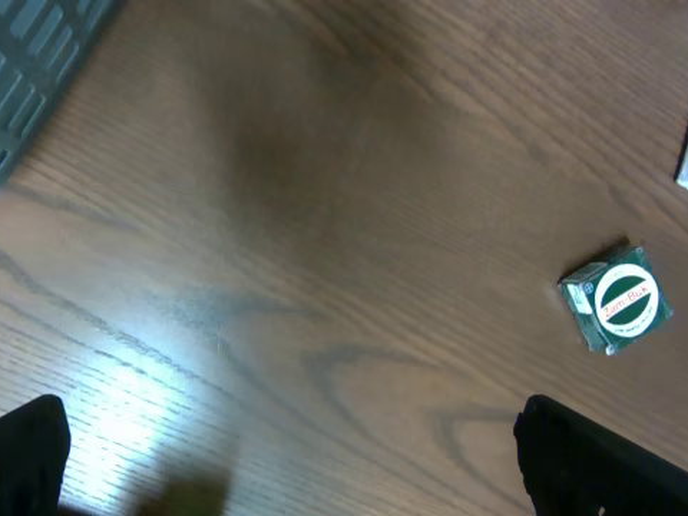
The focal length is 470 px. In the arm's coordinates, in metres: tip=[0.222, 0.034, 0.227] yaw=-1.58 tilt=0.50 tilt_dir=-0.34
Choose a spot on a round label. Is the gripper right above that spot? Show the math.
Round label: pixel (614, 298)
Where the gripper would land: (228, 309)
Error right in the picture: about 0.289 m
Error up in the picture: about 0.009 m
Picture right, in the arm's axes = (cos(yaw), sin(yaw)) = (cos(-1.58), sin(-1.58)) = (-0.009, -1.000)
Picture up, in the arm's axes = (-sin(yaw), cos(yaw)) = (1.000, -0.009)
Move = error right * picture right + error up * picture up = 0.289 * (-0.009, -1.000) + 0.009 * (1.000, -0.009) = (0.006, -0.289) m
Goal = tip + move = (0.222, 0.034) + (0.006, -0.289) = (0.228, -0.255) m
Length of the move = sqrt(0.006^2 + (-0.289)^2) = 0.289 m
Lined up (within 0.02 m)? 0.289 >= 0.02, so no
